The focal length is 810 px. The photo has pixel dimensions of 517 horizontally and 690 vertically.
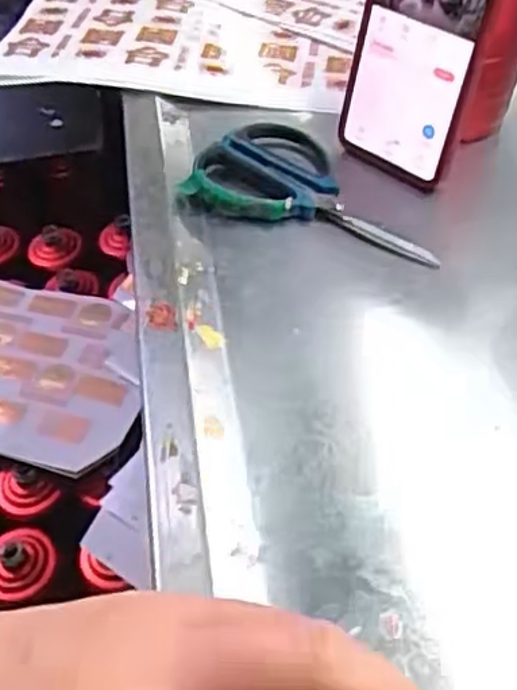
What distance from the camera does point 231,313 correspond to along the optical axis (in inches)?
17.57

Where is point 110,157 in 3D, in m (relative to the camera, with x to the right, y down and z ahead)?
(-0.231, -0.291, 1.239)

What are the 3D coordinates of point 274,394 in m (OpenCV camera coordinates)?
(0.008, 0.024, 0.400)

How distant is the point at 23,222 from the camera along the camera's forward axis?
1.303 meters

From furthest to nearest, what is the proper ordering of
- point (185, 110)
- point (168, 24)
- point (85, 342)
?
point (85, 342) > point (168, 24) > point (185, 110)

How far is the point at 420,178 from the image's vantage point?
50.8 cm

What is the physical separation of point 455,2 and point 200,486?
0.987ft

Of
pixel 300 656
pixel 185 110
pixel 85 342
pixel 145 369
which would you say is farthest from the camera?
pixel 85 342

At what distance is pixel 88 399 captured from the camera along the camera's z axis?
2.944 ft

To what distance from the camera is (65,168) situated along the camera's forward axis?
125.8 centimetres

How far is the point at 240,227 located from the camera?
0.488 meters

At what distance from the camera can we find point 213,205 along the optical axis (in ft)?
1.627

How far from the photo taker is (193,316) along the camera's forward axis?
1.419ft

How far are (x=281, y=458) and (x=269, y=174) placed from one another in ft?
0.692

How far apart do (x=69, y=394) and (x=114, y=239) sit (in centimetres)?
29.2

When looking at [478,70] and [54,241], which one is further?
[54,241]

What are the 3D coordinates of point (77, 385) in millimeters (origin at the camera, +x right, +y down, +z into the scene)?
(-204, 45, 912)

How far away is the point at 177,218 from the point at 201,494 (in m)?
0.199

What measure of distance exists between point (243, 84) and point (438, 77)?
0.568ft

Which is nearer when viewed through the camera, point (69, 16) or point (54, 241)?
point (69, 16)

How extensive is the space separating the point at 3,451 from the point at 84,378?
118 mm

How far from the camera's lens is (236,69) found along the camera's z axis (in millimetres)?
605

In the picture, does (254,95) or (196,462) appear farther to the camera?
(254,95)
